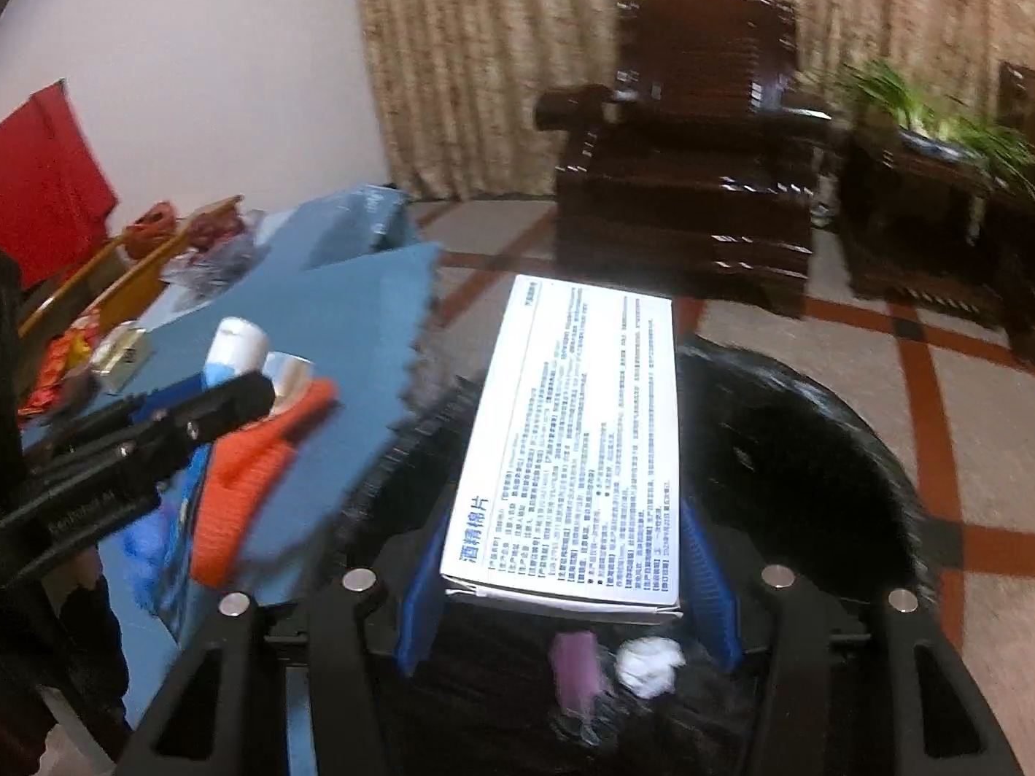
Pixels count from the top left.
The width across the white printed box works out to 0.053 m.
Of the open bin and the fruit bowl, nearest the camera position is the open bin.
